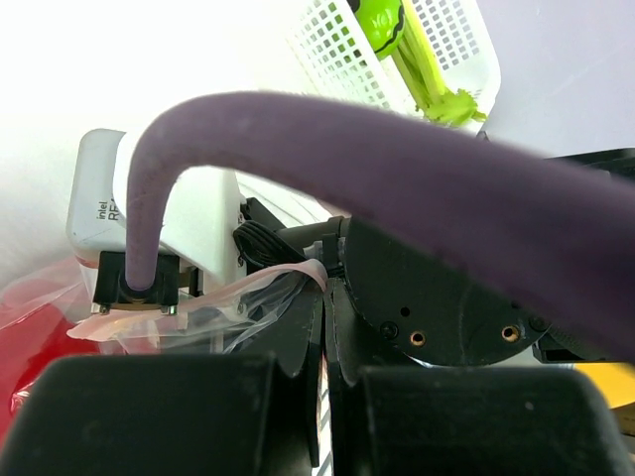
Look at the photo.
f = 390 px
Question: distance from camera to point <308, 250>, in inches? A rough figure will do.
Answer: Its depth is about 6 in.

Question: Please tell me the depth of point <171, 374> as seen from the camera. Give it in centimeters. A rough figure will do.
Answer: I'd say 3 cm.

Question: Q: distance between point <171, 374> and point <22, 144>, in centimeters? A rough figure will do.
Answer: Just about 28 cm.

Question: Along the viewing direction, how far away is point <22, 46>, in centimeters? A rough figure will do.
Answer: It's roughly 25 cm from the lens.

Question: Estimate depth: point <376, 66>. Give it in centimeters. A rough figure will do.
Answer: The camera is 33 cm from point <376, 66>.

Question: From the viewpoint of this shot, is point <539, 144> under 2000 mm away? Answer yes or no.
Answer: Yes.

